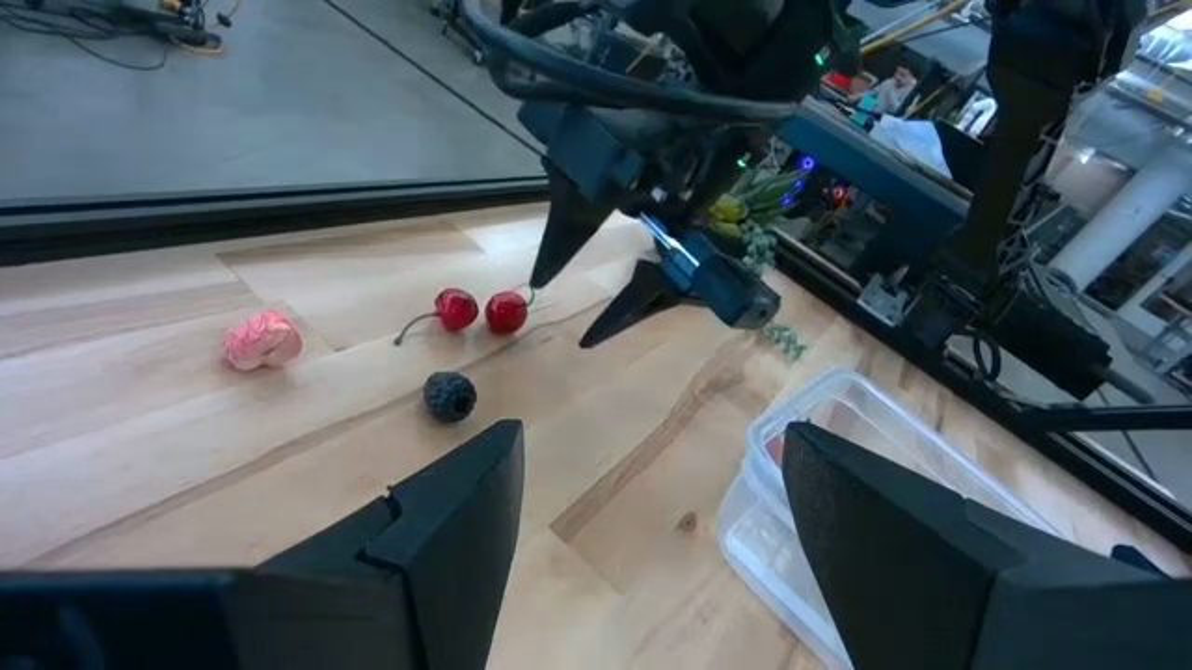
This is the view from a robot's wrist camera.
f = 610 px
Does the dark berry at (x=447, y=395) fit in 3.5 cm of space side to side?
Yes.
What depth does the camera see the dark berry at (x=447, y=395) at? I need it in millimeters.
Depth: 280 mm.
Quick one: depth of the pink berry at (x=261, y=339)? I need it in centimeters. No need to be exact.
I'd estimate 25 cm.
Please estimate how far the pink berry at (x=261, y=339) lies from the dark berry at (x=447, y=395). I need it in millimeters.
I'd say 81 mm.
